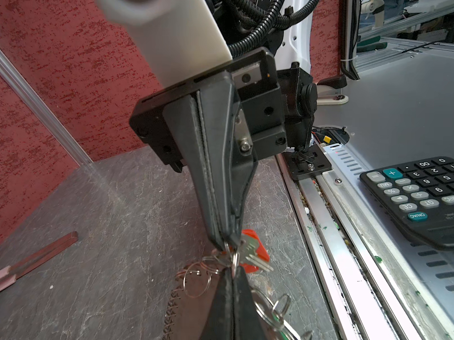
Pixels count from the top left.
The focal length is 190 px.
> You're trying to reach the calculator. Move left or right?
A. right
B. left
A. right
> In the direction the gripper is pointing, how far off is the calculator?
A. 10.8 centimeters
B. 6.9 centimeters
A. 10.8 centimeters
